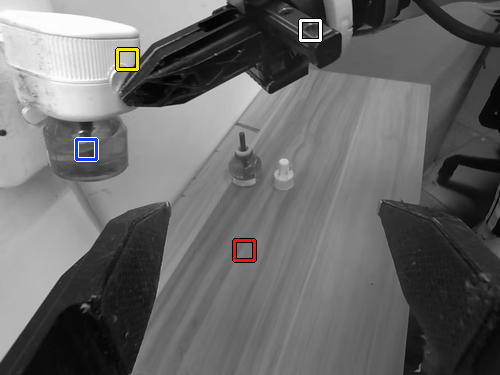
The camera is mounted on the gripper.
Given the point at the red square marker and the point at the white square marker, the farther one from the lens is the point at the red square marker.
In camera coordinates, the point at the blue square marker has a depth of 15.9 centimetres.
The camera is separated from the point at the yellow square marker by 14.1 centimetres.
